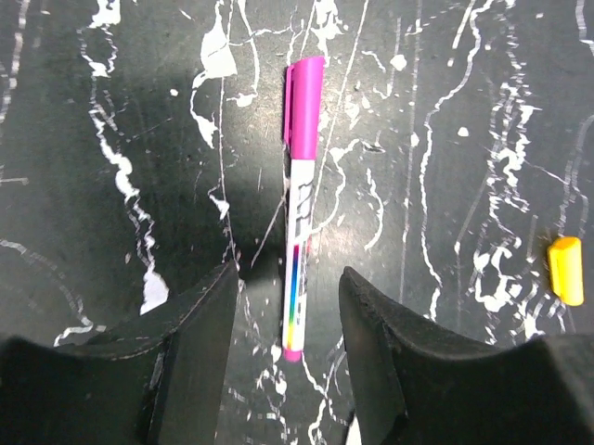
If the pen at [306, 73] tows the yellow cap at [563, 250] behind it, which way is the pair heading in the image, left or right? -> left
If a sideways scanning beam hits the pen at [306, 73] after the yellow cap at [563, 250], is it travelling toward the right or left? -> left
